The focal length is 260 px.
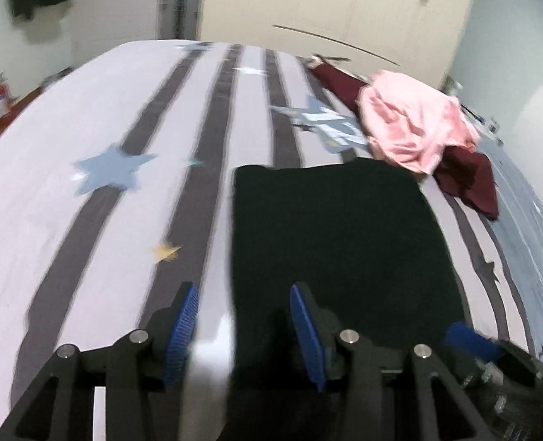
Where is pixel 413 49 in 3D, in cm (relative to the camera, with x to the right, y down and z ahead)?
(91.5, -103.7, 112.1)

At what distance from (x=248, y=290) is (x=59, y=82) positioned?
635 millimetres

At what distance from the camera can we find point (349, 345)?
0.07 meters

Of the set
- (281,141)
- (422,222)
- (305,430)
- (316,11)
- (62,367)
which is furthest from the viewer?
(316,11)

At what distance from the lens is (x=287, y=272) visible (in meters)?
0.20

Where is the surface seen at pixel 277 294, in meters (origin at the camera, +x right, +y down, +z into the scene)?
(0.006, 0.057, 0.189)

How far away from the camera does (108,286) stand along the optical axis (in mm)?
165

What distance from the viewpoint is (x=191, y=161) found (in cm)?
27.6

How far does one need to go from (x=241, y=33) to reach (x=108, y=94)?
108.9 cm

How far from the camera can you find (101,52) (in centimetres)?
139.6

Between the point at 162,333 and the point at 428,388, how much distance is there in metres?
0.09

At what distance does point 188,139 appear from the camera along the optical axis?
30.2 cm

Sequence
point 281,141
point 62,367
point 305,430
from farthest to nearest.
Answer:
point 281,141 > point 305,430 > point 62,367

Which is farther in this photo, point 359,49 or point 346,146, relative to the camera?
point 359,49

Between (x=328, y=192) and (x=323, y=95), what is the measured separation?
36.1 centimetres

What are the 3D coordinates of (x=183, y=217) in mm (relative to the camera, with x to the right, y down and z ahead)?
(-81, -2, 224)

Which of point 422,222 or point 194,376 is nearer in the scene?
point 194,376

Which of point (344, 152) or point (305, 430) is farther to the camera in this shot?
point (344, 152)

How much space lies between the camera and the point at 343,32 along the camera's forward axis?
3.606 ft

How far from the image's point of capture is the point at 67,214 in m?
0.19

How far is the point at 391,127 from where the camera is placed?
393 mm

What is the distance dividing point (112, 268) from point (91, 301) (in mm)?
34

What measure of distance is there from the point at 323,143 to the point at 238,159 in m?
0.15
